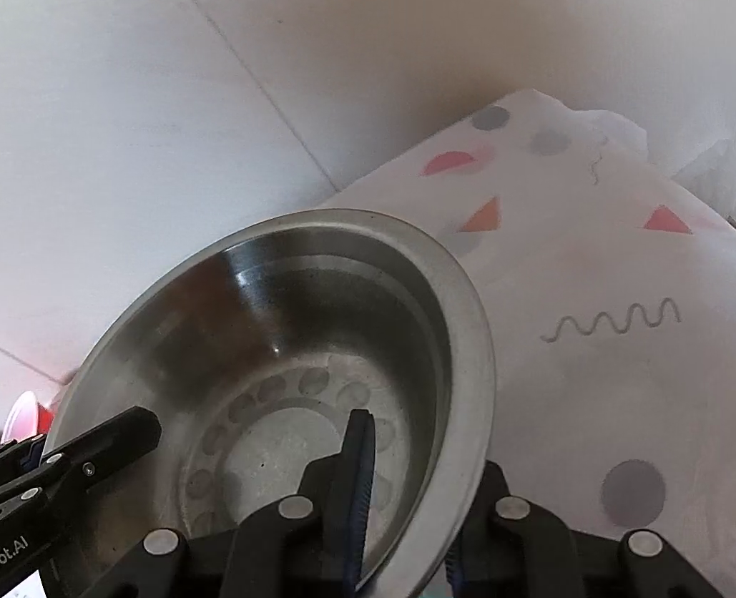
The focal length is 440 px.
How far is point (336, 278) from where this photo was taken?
5.95 inches

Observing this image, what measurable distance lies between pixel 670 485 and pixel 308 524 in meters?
0.14

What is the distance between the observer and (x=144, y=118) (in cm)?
25.8

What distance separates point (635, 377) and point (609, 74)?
300mm

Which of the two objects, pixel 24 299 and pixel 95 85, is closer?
pixel 95 85

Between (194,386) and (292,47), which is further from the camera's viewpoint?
(292,47)

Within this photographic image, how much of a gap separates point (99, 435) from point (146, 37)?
0.786 ft

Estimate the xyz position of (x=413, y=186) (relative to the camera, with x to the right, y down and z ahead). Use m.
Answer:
(0.029, -0.072, 0.275)

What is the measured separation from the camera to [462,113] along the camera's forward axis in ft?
1.03

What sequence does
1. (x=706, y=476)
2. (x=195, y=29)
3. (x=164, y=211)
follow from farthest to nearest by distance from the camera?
(x=164, y=211) → (x=195, y=29) → (x=706, y=476)

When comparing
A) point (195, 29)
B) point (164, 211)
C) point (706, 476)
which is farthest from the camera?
point (164, 211)

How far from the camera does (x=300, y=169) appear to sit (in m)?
0.32

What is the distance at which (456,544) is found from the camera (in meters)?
0.07

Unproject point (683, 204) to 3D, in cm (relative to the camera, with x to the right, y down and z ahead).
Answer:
(16.1, -4.9, 17.9)

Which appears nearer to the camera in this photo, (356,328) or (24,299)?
(356,328)

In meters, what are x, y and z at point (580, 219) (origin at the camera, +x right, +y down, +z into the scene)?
(0.109, -0.041, 0.205)

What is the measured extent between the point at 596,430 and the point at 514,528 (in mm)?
112

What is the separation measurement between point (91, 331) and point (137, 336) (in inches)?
10.78

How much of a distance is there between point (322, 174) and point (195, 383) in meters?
0.21

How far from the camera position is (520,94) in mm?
283

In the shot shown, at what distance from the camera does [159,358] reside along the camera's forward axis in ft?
0.51

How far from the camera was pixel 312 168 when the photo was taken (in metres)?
0.32

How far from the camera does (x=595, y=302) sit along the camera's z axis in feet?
0.59
